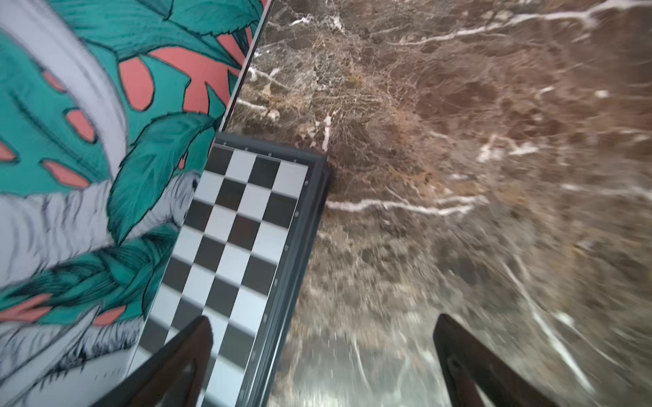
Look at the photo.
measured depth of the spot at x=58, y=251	209 mm.
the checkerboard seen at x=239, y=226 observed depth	206 mm.
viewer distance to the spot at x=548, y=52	204 mm.
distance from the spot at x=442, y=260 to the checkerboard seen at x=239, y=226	177 mm.
